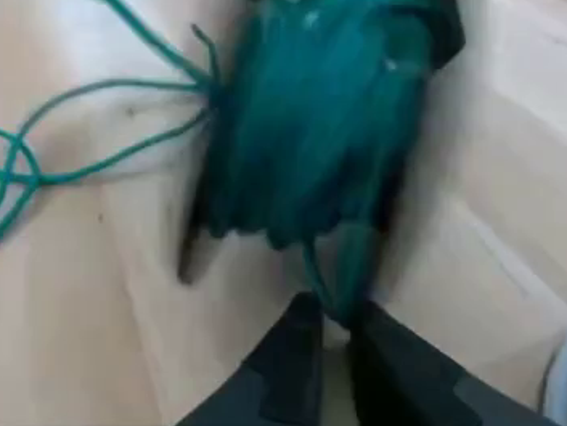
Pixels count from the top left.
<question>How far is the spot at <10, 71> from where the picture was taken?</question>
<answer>Around 22.0 cm.</answer>
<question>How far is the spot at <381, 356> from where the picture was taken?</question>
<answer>Around 7.9 cm.</answer>
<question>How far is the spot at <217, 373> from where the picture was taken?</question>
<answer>Around 10.6 cm.</answer>
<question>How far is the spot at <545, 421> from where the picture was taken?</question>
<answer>Around 5.9 cm.</answer>
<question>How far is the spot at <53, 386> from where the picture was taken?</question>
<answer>Around 10.8 cm.</answer>
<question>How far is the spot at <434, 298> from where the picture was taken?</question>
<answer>Around 11.3 cm.</answer>
